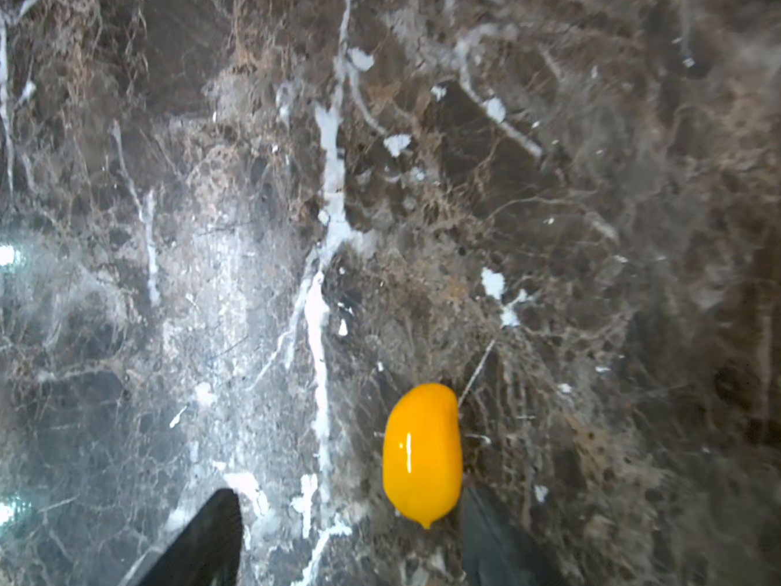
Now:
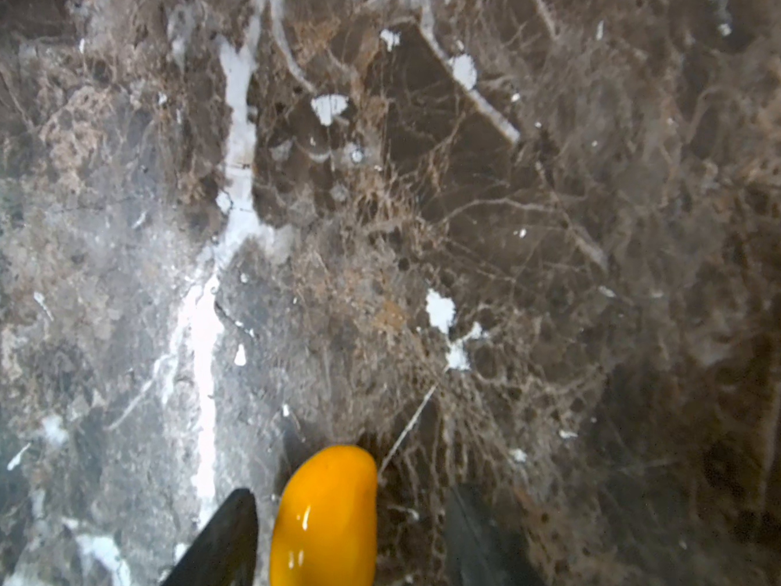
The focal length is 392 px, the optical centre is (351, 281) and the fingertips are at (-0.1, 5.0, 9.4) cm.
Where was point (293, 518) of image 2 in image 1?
[396, 446]
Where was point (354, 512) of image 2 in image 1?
[444, 425]
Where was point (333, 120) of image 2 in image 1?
[400, 152]
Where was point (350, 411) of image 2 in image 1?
[430, 364]
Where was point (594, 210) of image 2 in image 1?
[604, 199]
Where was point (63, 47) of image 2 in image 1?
[200, 119]
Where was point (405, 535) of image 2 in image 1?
[481, 456]
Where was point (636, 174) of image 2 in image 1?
[633, 171]
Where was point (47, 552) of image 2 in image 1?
[202, 489]
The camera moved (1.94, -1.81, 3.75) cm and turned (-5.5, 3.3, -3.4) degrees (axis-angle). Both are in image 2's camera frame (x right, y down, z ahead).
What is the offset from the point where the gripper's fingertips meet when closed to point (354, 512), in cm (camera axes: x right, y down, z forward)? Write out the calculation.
In image 1: (444, 425)
Lens distortion: small
With the camera's turn undone = (444, 425) rotated by (5.5, -3.3, 3.4) degrees = (411, 387)
Parallax in y = 387 - 512 = -125 px
Pixels from centre = 387 - 281 = 106 px
Depth = (focal length · move down - pixels from centre · move ahead) / parallax = (392 · (-1.81) - 106 · 3.75) / (-125) = (-709.52 - 397.5) / (-125) = -1107.02 / (-125) = 8.9 cm
Right of the camera ≈ 0.1 cm
Down from the camera ≈ 4.9 cm
From the fingertips = (right, down, depth) - fingertips = (0.1, 4.9, 8.9) - (-0.1, 5.0, 9.4) = (0.2, -0.1, -0.5) cm
If I closed now, would that point be between the fingertips? yes
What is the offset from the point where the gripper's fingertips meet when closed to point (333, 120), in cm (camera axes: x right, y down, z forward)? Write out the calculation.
In image 1: (400, 152)
Lens distortion: small
With the camera's turn undone = (400, 152) rotated by (5.5, -3.3, 3.4) degrees = (388, 112)
Parallax in x = 388 - 333 = 55 px
Pixels from centre = 388 - 351 = 37 px
Depth = (focal length · move right - pixels from centre · move ahead) / parallax = (392 · 1.94 - 37 · 3.75) / 55 = (760.48 - 138.75) / 55 = 621.73 / 55 = 11.3 cm
Right of the camera ≈ -0.5 cm
Down from the camera ≈ -4.4 cm
From the fingertips = (right, down, depth) - fingertips = (-0.5, -4.4, 11.3) - (-0.1, 5.0, 9.4) = (-0.4, -9.4, 1.9) cm
If I closed now, would that point be between the fingertips? no
